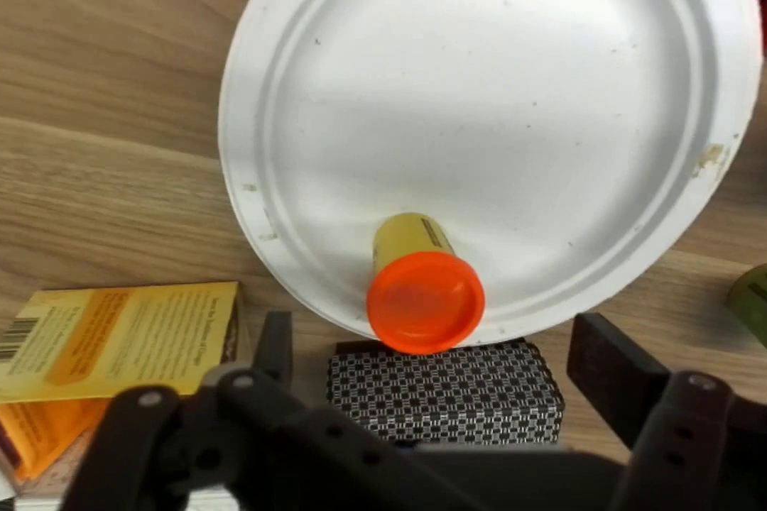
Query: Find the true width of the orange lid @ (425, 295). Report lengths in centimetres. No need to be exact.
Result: Around 5 centimetres.
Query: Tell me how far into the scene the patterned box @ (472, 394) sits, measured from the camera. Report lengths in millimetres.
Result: Around 260 millimetres.
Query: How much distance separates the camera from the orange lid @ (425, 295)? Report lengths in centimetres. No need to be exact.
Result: Around 22 centimetres.
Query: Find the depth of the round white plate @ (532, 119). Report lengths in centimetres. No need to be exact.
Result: Around 23 centimetres.
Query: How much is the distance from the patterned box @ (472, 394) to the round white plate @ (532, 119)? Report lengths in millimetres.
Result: Around 135 millimetres.
